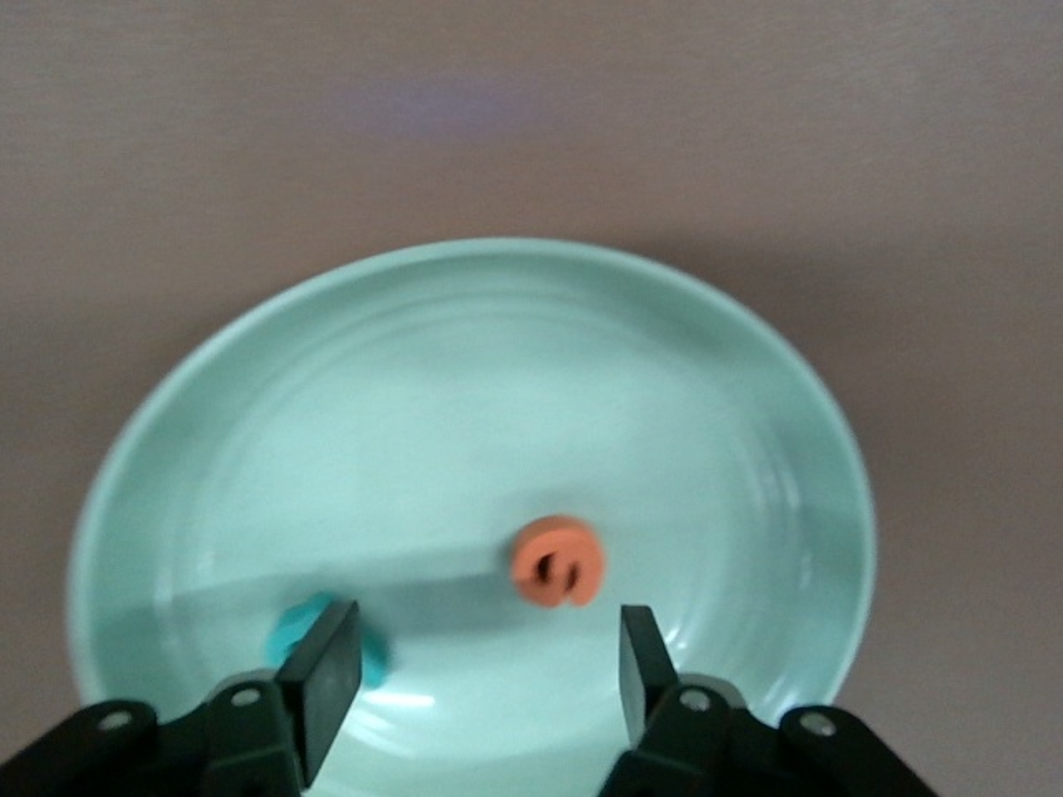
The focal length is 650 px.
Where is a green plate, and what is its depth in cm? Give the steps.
Position in the image: (359, 444)
Endpoints: (82, 518), (871, 518)
Size in the image = 871 - 82 = 789 px
Actual size ≈ 18.5 cm
Distance = focal length * actual size / size in the image = 650 * 18.5 / 789 = 15.2 cm
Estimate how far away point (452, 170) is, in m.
0.149
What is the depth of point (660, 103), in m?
0.150
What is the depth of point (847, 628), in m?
0.177
